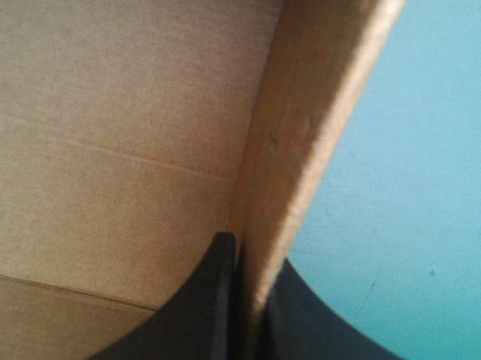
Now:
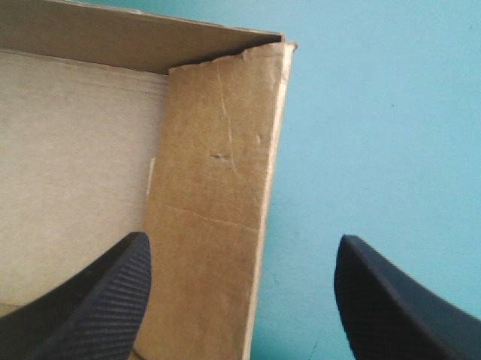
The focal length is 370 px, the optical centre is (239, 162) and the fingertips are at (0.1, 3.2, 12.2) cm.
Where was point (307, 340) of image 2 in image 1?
[364, 277]
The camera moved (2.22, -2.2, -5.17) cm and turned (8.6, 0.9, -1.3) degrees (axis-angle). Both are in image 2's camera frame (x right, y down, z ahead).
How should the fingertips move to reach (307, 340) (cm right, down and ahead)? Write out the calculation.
Same point in image 1: (364, 277)
Lens distortion: small
Without the rotation = (364, 277) rotated by (-8.6, -0.9, 1.3) degrees = (362, 344)
Parallax in x = 362 - 307 = 55 px
Pixels from centre = 362 - 239 = 123 px
Depth = (focal length * move right - pixels from centre * move ahead) / parallax = (370 * 2.22 - 123 * (-5.17)) / 55 = (821.4 - (-635.91)) / 55 = 1457.31 / 55 = 26.5 cm
Right of the camera: about 4.8 cm
Down from the camera: about 12.6 cm
From the fingertips = (right, down, depth) - fingertips = (4.8, 12.6, 26.5) - (0.1, 3.2, 12.2) = (4.7, 9.4, 14.3) cm
Between the fingers? no
